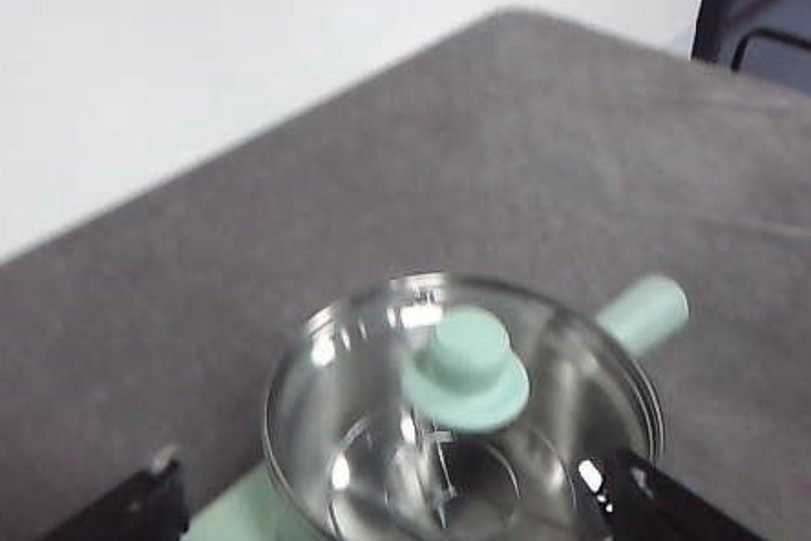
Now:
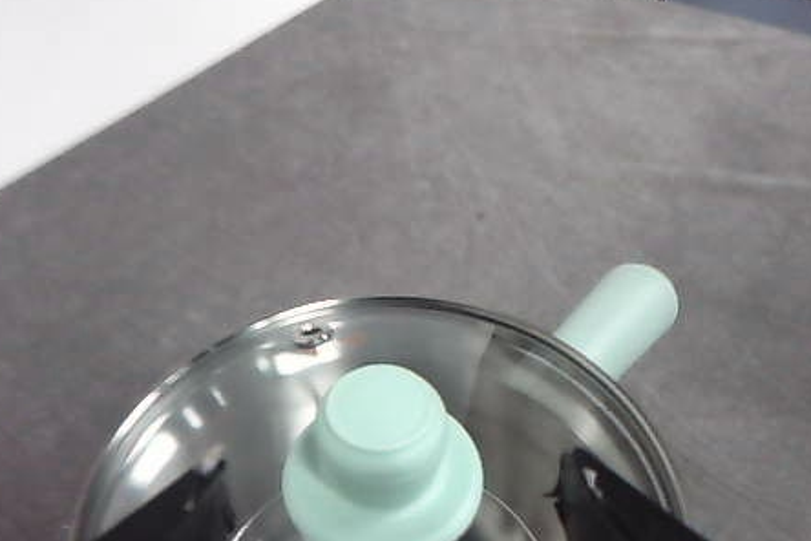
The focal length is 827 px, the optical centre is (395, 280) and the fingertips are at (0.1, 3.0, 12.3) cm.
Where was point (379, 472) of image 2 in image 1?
[465, 369]
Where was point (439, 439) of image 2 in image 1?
[505, 358]
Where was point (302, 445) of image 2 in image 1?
[415, 357]
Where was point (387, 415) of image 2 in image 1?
[475, 337]
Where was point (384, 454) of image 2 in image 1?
[470, 358]
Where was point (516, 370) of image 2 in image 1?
[560, 340]
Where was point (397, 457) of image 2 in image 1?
[477, 362]
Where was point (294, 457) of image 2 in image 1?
[410, 364]
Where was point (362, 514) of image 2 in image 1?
[449, 397]
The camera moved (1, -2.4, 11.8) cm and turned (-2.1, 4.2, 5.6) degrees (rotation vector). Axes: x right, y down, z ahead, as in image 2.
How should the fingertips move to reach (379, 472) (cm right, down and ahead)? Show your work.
In image 1: (465, 369)
Lens distortion: small
With the camera's turn undone = (465, 369) rotated by (2.1, -4.2, -5.6) degrees = (411, 334)
Parallax in y = 334 − 472 = -138 px
Pixels from centre = 334 − 280 = 54 px
Depth = (focal length × move down − pixels from centre × move ahead) ÷ parallax = (827 × (-2.4) − 54 × 11.8) ÷ (-138) = (-1984.8 − 637.2) ÷ (-138) = -2622 ÷ (-138) = 19.0 cm
Right of the camera = (x − centre x) × depth ÷ focal length = (379 − 395) × 19.0 ÷ 827 = -0.4 cm
Down from the camera = (y − centre y) × depth ÷ focal length = (472 − 280) × 19.0 ÷ 827 = 4.4 cm
From the fingertips = (right, down, depth) − fingertips = (-0.4, 4.4, 19.0) − (0.1, 3.0, 12.3) = (-0.5, 1.4, 6.7) cm
Between the fingers? no
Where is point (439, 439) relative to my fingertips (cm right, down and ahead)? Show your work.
In image 1: (505, 358)
Lens distortion: small
With the camera's turn undone = (505, 358) rotated by (2.1, -4.2, -5.6) degrees = (449, 319)
Parallax in y = 319 − 439 = -120 px
Pixels from centre = 319 − 280 = 39 px
Depth = (focal length × move down − pixels from centre × move ahead) ÷ parallax = (827 × (-2.4) − 39 × 11.8) ÷ (-120) = (-1984.8 − 460.2) ÷ (-120) = -2445 ÷ (-120) = 20.4 cm
Right of the camera = (x − centre x) × depth ÷ focal length = (439 − 395) × 20.4 ÷ 827 = 1.1 cm
Down from the camera = (y − centre y) × depth ÷ focal length = (439 − 280) × 20.4 ÷ 827 = 3.9 cm
From the fingertips = (right, down, depth) − fingertips = (1.1, 3.9, 20.4) − (0.1, 3.0, 12.3) = (1.0, 0.9, 8.1) cm
Between the fingers? no
